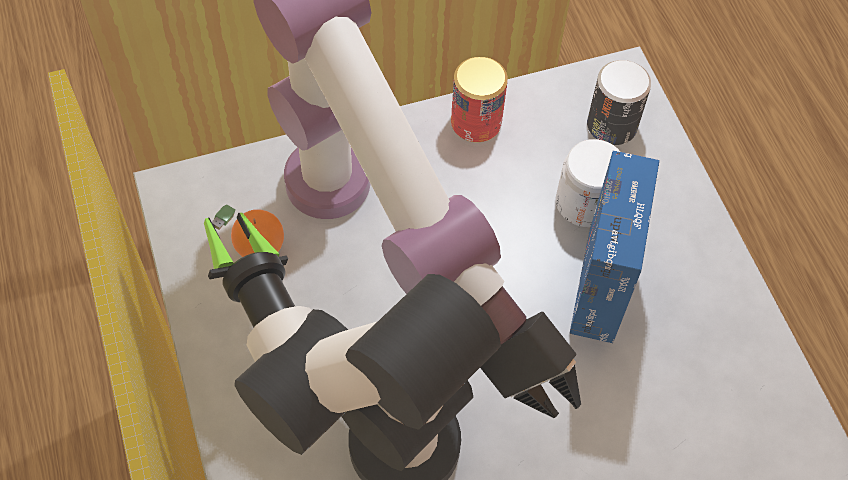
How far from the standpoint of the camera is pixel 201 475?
186.9cm

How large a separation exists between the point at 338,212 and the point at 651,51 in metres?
1.321

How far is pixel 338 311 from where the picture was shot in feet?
4.939

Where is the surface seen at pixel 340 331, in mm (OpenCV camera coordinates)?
(-87, 95, 1185)

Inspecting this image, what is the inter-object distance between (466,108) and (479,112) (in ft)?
0.062

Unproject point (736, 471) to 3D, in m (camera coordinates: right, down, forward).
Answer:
(0.386, 0.286, 1.407)

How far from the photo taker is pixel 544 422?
143.4cm

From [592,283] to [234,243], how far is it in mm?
475

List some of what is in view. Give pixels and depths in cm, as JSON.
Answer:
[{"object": "can", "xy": [478, 99], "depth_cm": 155.2}, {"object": "box", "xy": [615, 246], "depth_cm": 133.0}]

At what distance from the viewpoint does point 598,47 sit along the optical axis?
264.5 cm

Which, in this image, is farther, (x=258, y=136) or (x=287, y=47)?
(x=258, y=136)

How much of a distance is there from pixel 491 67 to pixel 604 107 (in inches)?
6.55

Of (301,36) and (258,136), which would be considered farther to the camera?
(258,136)

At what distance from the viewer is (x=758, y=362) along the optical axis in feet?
4.860

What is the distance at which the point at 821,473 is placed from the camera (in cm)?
140.8

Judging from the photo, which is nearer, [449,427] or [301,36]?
[301,36]

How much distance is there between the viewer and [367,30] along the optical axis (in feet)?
6.258

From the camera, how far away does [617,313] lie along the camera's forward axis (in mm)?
1417
